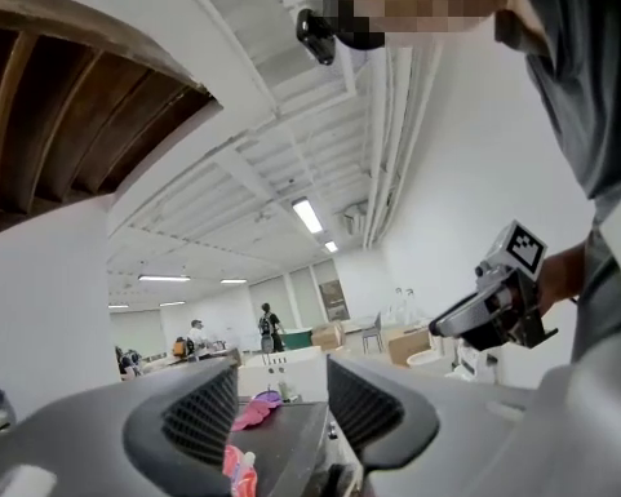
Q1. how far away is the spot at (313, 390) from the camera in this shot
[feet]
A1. About 8.4 feet.

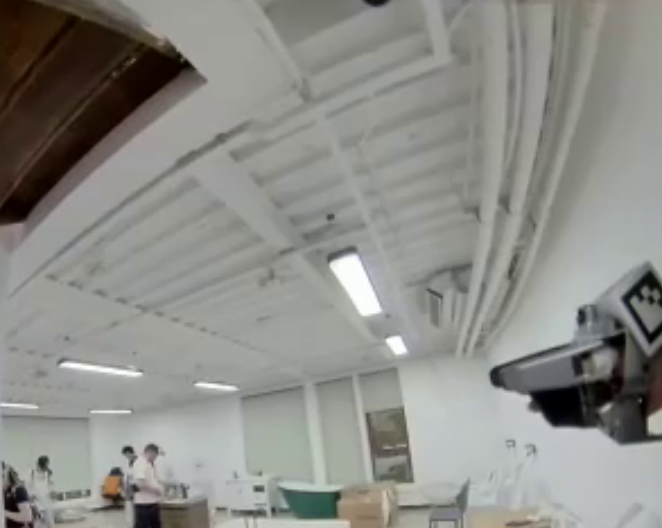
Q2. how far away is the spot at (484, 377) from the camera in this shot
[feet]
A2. About 15.6 feet.

